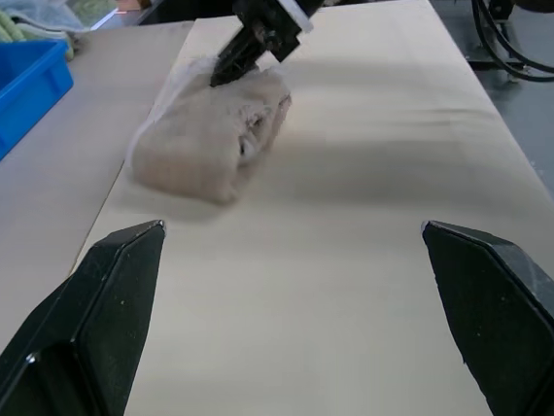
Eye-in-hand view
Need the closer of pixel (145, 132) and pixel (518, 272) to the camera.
pixel (518, 272)
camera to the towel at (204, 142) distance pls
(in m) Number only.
0.316
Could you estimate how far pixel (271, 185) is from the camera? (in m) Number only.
0.330
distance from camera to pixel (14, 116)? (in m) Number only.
0.427
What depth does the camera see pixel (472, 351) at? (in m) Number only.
0.081
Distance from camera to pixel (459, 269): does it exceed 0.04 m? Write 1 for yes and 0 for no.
1
